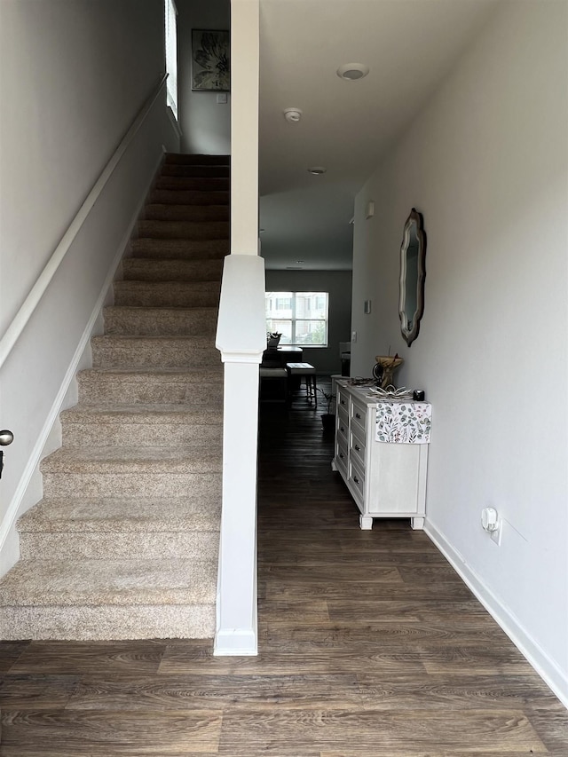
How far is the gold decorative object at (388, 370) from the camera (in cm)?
318.0
